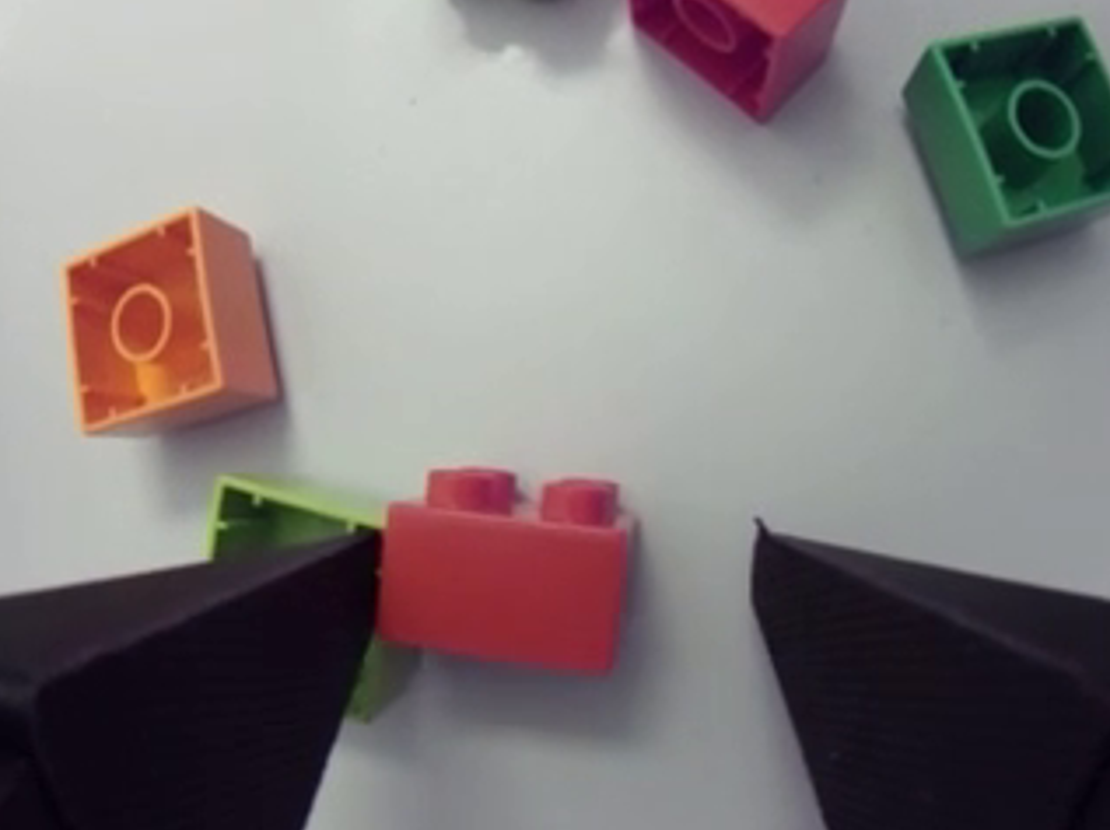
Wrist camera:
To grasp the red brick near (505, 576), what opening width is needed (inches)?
1.2 in
